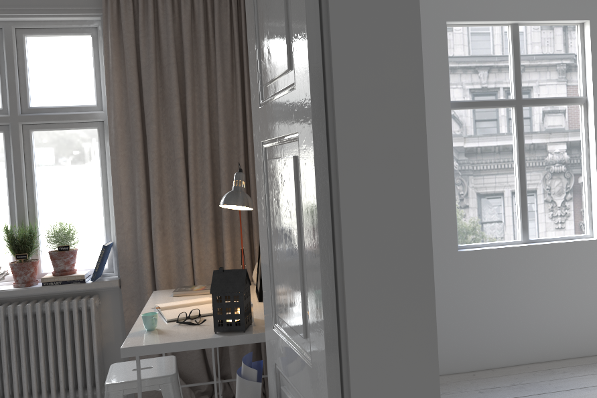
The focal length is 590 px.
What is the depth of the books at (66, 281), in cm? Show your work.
Edges: (41, 281), (90, 277)
Real size ≈ 28.8 cm
Size in the image = √((90 − 41)² + (281 − 277)²) = 49 px
Distance from the camera = focal length × real size / size in the image = 590 × 28.8 / 49 = 346.8 cm
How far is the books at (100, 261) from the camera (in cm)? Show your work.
Edges: (109, 242), (94, 281)
Real size ≈ 24.3 cm
Size in the image = √((109 − 94)² + (281 − 242)²) = 42 px
Distance from the camera = focal length × real size / size in the image = 590 × 24.3 / 42 = 341.4 cm
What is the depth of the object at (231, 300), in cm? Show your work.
Edges: (229, 269), (233, 331)
Real size ≈ 24.8 cm
Size in the image = √((233 − 229)² + (331 − 269)²) = 62 px
Distance from the camera = focal length × real size / size in the image = 590 × 24.8 / 62 = 236.0 cm
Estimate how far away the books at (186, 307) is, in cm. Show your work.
Edges: (151, 310), (211, 300)
Real size ≈ 28.1 cm
Size in the image = √((211 − 151)² + (310 − 300)²) = 61 px
Distance from the camera = focal length × real size / size in the image = 590 × 28.1 / 61 = 271.8 cm
